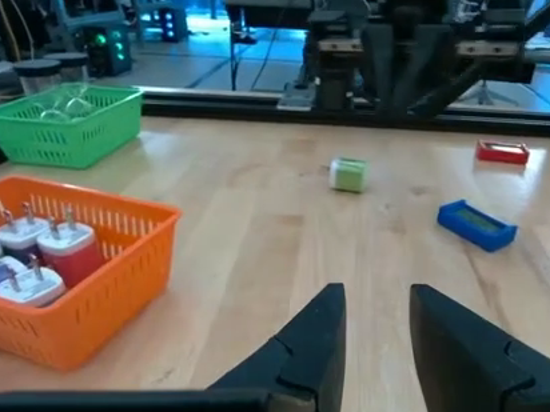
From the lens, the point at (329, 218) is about 39.7 cm away.
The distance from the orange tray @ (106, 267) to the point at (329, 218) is 20.9 cm.
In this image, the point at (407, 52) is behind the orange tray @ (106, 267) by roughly 10.2 cm.
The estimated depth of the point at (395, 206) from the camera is 41.6 cm.
